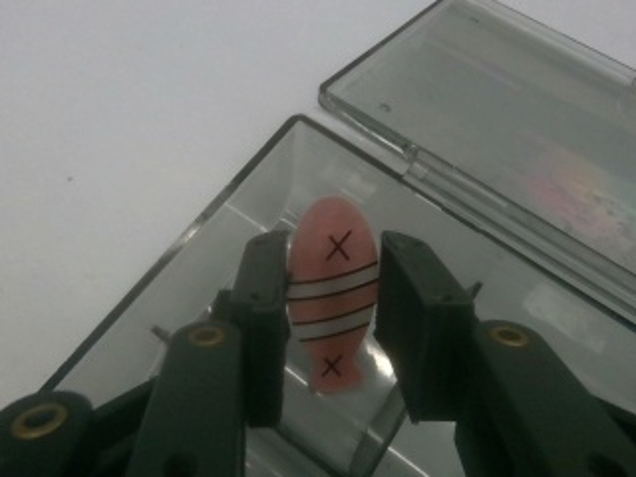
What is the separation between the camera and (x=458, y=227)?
10.9 cm

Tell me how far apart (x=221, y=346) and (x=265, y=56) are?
0.463ft

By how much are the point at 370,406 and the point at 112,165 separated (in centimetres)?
11.8

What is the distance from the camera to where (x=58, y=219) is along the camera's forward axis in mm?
141

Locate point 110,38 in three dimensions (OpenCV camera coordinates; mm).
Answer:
(-86, -82, 173)

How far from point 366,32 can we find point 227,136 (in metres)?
0.077

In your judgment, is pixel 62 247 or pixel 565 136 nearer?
pixel 62 247

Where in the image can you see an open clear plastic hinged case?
(171,289)

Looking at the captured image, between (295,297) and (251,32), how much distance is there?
13.5 cm

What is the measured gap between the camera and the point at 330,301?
91 mm

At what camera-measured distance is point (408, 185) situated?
0.354 feet

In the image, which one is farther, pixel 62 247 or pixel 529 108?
pixel 529 108

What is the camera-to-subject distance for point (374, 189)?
3.80 inches

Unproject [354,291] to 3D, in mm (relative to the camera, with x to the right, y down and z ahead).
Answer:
(8, 11, 92)

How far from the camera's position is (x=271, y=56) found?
0.175 meters

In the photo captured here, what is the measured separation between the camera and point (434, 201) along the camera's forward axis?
0.107 meters

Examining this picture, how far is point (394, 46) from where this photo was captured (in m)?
0.179

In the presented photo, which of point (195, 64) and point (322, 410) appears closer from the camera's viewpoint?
point (322, 410)
